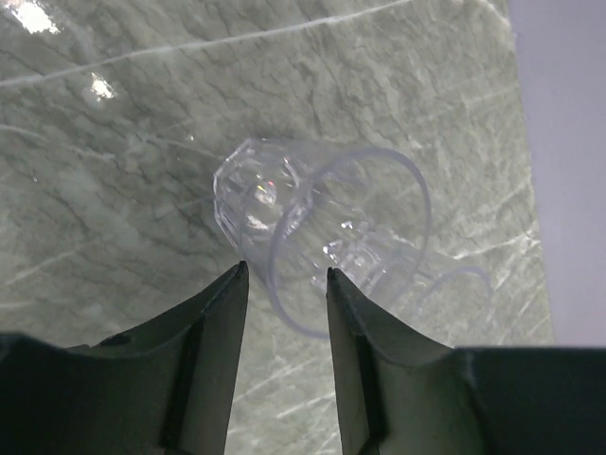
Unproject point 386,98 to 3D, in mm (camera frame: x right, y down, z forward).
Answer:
(56, -87, 245)

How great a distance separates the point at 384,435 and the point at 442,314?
352mm

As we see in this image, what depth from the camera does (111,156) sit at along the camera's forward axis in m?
0.17

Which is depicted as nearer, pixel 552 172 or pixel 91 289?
pixel 91 289

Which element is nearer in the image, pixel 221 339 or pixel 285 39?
pixel 221 339

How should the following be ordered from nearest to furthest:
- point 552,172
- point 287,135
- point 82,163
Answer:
1. point 82,163
2. point 287,135
3. point 552,172

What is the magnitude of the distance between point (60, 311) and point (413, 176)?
9.60 inches

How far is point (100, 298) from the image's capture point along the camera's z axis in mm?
193

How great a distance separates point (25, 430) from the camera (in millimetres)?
36

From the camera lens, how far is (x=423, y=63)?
251 millimetres

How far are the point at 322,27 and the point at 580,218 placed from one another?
34.0 cm

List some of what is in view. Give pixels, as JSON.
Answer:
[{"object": "clear glass", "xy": [322, 227]}]

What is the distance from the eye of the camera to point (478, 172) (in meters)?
0.33

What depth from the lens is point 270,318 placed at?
0.852 feet

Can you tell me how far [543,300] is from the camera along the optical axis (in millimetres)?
515

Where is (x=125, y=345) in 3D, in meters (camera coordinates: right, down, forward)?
(-0.034, 0.022, 0.070)

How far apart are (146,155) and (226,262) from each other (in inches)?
3.06

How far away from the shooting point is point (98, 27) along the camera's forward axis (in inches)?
6.04
